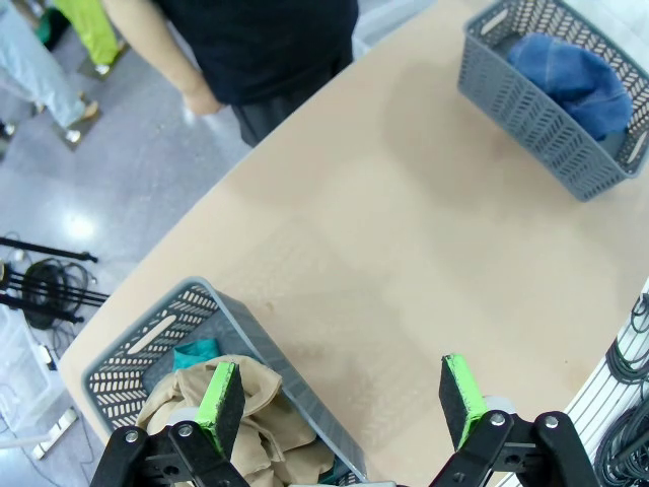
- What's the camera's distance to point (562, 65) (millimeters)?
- The distance between the lens and point (562, 65) is 368 millimeters.
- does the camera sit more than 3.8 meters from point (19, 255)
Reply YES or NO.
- NO
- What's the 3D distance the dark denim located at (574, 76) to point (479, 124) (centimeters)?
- The actual distance between the dark denim located at (574, 76) and point (479, 124) is close to 17.0 centimeters.
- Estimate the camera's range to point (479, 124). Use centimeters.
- Point (479, 124) sits 50.1 centimeters from the camera.
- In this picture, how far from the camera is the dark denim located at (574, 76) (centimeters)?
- The z-distance from the camera to the dark denim located at (574, 76) is 36.5 centimeters.
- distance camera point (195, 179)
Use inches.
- Looking through the camera, point (195, 179) is about 59.9 inches away.
